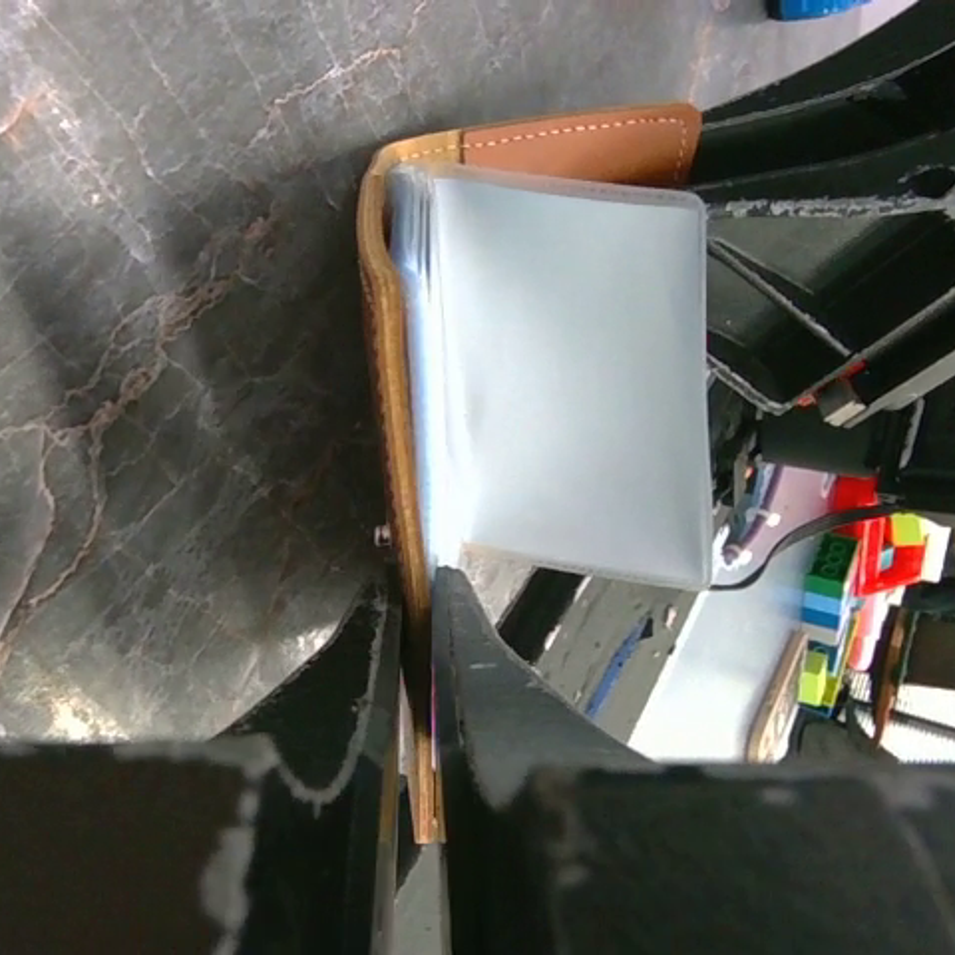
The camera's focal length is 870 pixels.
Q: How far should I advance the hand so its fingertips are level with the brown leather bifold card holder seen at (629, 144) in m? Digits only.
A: 0.099
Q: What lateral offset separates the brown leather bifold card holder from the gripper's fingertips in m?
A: 0.047 to the right
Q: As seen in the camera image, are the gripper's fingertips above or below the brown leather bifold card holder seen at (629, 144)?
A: below
